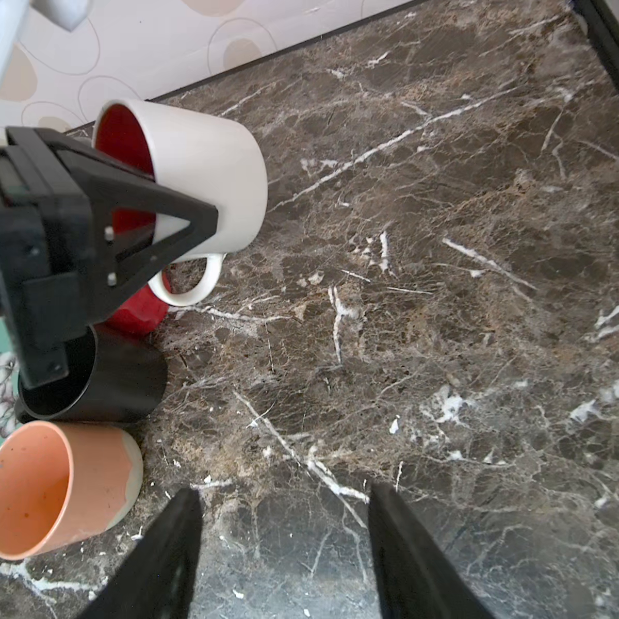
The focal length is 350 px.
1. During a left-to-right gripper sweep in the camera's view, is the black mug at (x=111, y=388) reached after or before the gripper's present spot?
before
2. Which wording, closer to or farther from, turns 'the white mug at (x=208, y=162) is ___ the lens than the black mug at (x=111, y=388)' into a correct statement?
closer to
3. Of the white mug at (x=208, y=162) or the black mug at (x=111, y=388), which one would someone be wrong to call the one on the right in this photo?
the black mug
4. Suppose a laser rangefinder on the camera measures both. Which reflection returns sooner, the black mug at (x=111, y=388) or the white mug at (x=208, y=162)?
the white mug
